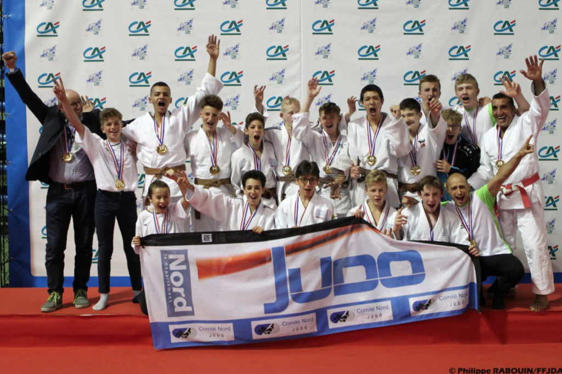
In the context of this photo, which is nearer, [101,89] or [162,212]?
[162,212]

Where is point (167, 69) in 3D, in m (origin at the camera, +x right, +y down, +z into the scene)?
(-1.33, -1.37, 6.45)

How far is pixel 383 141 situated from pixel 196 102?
1819mm

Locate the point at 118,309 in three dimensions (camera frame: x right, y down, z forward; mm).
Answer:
(-1395, 1050, 4742)

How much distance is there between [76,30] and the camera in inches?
252

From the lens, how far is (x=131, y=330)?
14.7 feet

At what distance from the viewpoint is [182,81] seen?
21.2 feet

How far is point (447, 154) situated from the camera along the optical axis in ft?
17.3

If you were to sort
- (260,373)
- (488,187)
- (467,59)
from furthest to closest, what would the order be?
(467,59) > (488,187) > (260,373)

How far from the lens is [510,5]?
6336 millimetres

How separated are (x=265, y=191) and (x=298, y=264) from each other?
1.16m

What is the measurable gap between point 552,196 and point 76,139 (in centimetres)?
527

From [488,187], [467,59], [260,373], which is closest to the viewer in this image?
[260,373]

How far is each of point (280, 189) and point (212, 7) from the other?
8.13 ft

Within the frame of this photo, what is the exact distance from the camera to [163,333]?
428 centimetres

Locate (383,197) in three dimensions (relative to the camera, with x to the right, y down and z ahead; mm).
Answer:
(874, 91, 4707)

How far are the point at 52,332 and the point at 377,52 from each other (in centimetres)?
449

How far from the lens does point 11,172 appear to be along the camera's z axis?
6.48m

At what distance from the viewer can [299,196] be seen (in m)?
4.88

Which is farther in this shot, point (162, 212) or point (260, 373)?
point (162, 212)

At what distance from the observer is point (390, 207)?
4828 mm

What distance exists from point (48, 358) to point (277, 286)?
6.08 feet
